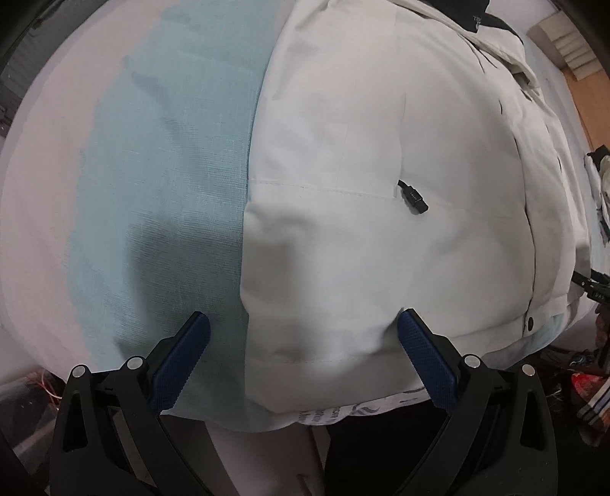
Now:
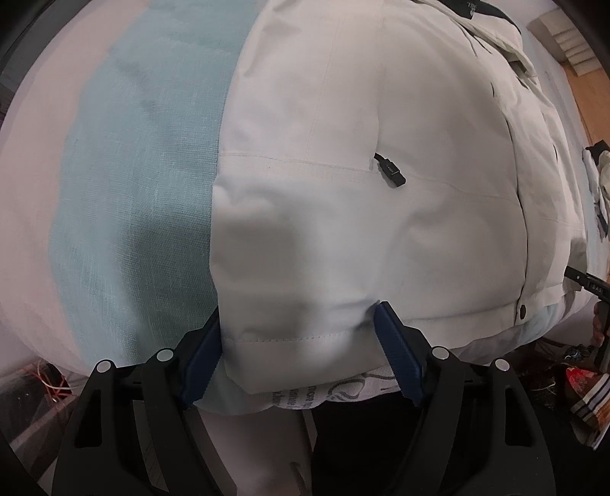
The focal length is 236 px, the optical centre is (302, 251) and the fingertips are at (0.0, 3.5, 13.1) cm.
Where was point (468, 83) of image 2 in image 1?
[478, 102]
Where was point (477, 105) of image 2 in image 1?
[487, 124]
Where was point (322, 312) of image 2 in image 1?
[350, 335]
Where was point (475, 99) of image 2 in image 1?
[485, 118]
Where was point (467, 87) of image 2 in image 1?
[477, 106]
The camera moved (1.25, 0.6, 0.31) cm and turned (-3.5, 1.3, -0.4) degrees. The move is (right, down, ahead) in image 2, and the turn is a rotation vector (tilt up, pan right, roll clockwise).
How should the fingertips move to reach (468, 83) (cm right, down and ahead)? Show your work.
Match in image 1: (478, 102)
Lens distortion: too large to triangulate
Depth by eye ≈ 13.7 cm
Right of the camera ≈ 15.9 cm
Down from the camera ≈ -16.0 cm
From the fingertips = (right, down, depth) - fingertips = (15.9, -16.0, 13.7) - (0.0, 3.5, 13.1) = (15.9, -19.5, 0.6) cm
Would closing now pinch that exact spot? no
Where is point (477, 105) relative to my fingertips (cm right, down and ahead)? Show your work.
Match in image 1: (487, 124)
Lens distortion: too large to triangulate
Depth by eye ≈ 13.6 cm
Right of the camera ≈ 15.8 cm
Down from the camera ≈ -13.2 cm
From the fingertips = (right, down, depth) - fingertips = (15.8, -13.2, 13.6) - (0.0, 3.5, 13.1) = (15.8, -16.7, 0.5) cm
Would closing now pinch that exact spot? no
